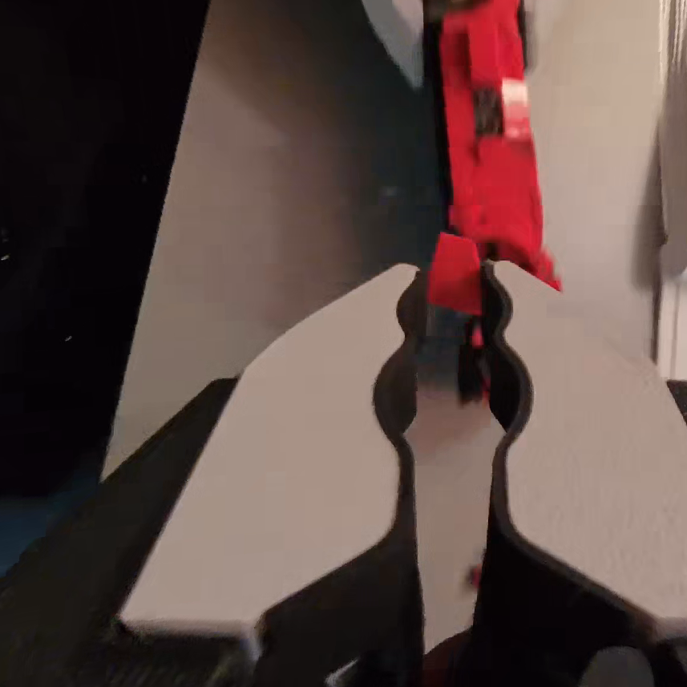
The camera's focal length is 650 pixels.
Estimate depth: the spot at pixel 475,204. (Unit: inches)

approx. 7 in

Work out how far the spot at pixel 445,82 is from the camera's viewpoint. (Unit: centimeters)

approx. 18 cm

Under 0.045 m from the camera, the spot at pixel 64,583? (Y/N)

N

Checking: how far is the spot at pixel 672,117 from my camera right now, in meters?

approx. 0.25 m

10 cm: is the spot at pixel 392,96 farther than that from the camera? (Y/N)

Y

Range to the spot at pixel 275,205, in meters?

approx. 0.23 m

